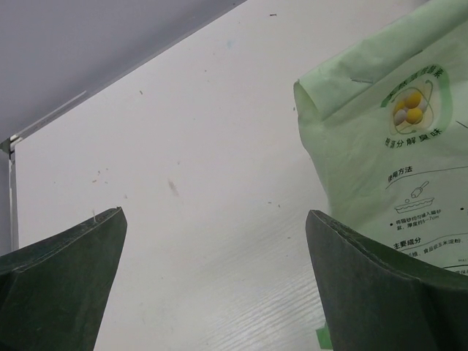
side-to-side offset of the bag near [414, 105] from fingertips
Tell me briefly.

Around 108 millimeters right.

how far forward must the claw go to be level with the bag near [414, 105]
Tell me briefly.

About 61 millimeters, forward only.

